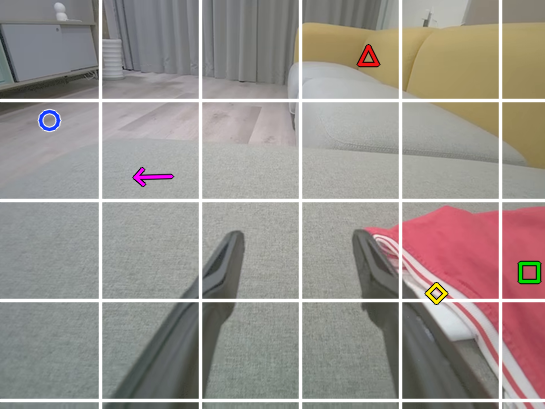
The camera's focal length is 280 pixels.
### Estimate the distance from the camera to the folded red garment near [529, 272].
approx. 17.5 cm

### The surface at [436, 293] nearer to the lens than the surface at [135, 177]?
yes

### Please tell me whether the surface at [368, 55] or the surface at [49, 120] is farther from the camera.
the surface at [368, 55]

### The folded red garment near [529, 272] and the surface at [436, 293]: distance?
approx. 7.0 cm

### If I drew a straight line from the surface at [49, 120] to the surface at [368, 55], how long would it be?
approx. 232.0 cm

